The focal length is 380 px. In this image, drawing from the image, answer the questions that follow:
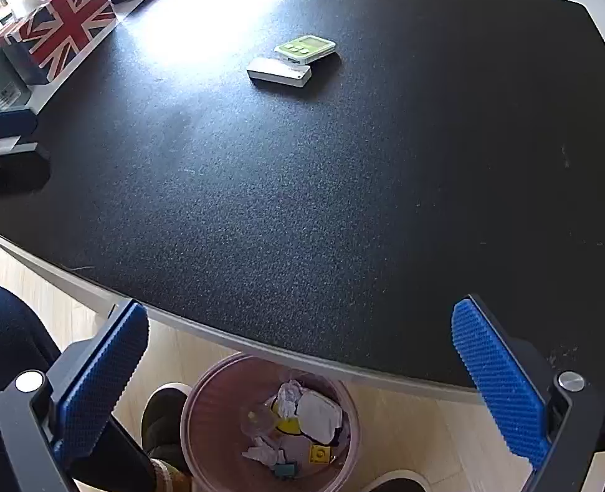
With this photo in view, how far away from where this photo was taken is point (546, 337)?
0.581ft

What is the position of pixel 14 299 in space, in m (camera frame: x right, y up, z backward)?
(-0.264, -0.059, -0.280)

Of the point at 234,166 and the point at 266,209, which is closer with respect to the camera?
the point at 266,209

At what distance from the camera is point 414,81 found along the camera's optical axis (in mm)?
283

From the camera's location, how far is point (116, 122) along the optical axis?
12.89 inches

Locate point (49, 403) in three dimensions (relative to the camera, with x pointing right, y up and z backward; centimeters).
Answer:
(-5.5, -3.7, -6.7)

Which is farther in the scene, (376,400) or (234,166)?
(376,400)

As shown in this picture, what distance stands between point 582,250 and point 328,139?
192 millimetres

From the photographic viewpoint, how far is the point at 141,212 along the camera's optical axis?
26.6 centimetres

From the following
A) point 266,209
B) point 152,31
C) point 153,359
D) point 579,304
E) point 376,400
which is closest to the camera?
point 579,304

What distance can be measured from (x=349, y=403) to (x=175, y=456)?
0.309m

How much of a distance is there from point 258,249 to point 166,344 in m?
0.560

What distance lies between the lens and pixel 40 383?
0.068 meters

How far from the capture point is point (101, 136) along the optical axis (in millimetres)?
320

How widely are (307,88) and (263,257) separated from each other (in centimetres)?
15.6

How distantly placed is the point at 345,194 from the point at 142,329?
0.546ft

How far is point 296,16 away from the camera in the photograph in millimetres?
363

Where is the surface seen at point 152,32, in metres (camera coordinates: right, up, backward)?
(-0.194, 0.268, -0.410)

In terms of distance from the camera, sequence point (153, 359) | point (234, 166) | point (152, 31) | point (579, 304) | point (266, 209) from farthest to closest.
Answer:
point (153, 359)
point (152, 31)
point (234, 166)
point (266, 209)
point (579, 304)

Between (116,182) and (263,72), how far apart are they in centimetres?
15.7

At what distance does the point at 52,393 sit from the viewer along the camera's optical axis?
2.73 inches

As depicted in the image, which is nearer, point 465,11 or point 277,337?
point 277,337

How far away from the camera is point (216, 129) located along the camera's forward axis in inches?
11.58
